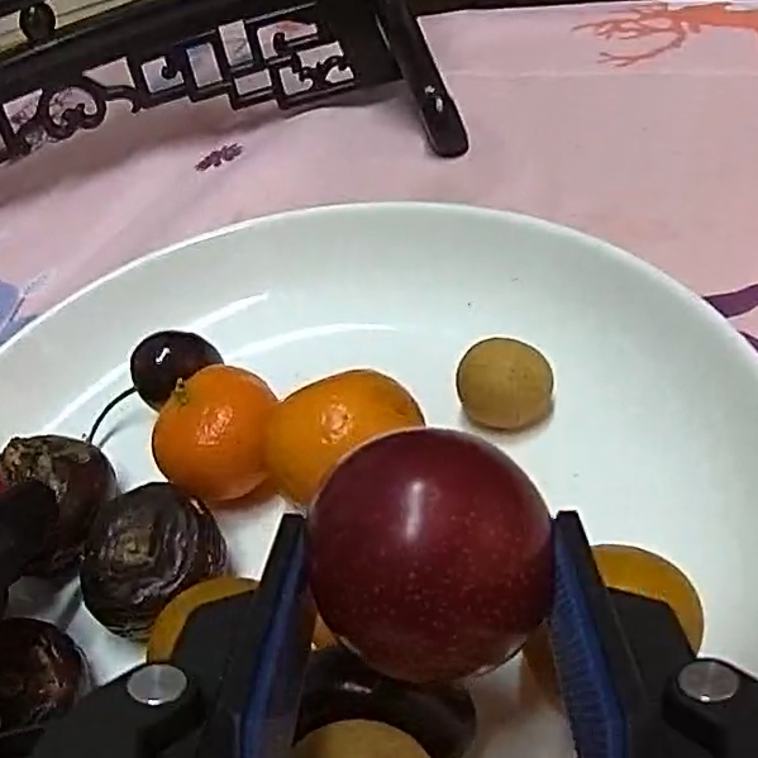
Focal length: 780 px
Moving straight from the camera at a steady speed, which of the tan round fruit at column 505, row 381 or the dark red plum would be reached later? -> the tan round fruit
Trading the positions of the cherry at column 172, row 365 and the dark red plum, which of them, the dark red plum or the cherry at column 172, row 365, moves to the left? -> the dark red plum
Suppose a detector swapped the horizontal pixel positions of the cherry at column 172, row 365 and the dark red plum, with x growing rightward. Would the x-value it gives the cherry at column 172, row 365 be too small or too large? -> too large
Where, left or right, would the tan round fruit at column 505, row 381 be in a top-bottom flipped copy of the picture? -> right
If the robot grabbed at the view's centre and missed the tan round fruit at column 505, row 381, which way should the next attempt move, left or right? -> right
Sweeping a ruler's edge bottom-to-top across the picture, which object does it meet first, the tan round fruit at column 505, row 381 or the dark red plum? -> the dark red plum
